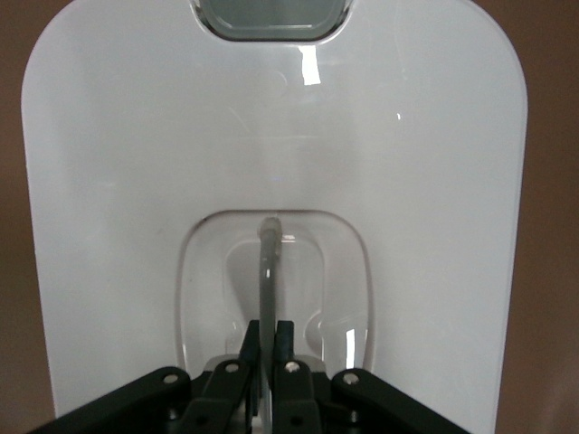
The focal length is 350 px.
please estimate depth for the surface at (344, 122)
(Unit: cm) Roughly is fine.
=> 14
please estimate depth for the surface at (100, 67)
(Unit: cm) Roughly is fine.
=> 14
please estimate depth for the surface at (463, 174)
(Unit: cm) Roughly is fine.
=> 15
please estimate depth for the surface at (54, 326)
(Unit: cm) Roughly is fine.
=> 16
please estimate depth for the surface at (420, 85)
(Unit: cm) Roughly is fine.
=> 14
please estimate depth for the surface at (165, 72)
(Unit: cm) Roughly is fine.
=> 14
